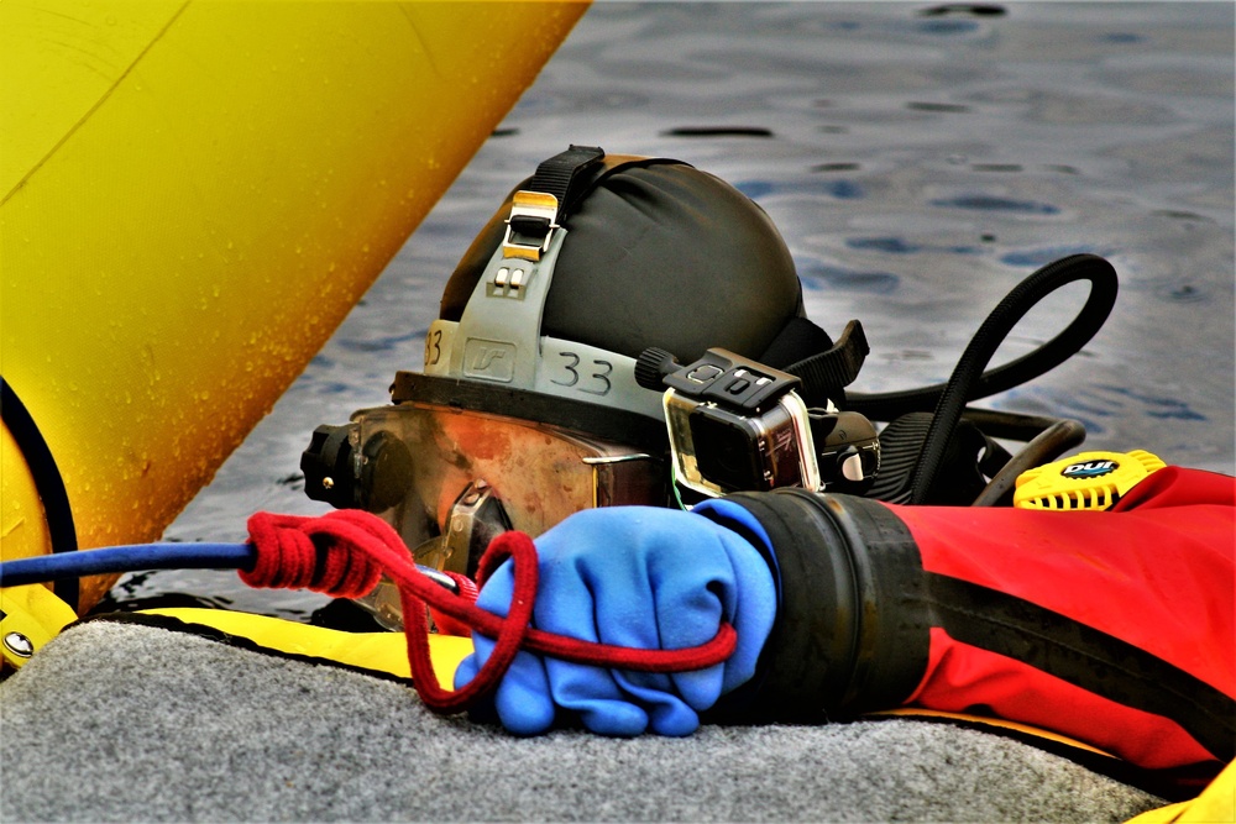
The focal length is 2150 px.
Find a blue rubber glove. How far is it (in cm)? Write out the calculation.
Pixel: (630, 610)
Edge pixels: (457, 687), (764, 561)
Apparent span = √((764 - 457)² + (687 - 561)²) = 332 px
Actual span ≈ 18.2 cm
Depth = focal length × actual span / apparent span = 2150 × 18.2 / 332 = 117.9 cm
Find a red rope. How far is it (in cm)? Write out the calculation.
Pixel: (382, 550)
Edge pixels: (252, 539), (727, 657)
Apparent span = √((727 - 252)² + (657 - 539)²) = 489 px
Actual span ≈ 27.3 cm
Depth = focal length × actual span / apparent span = 2150 × 27.3 / 489 = 120.0 cm
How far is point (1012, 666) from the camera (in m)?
1.221
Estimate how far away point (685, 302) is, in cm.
146.4
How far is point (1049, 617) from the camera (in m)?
1.223
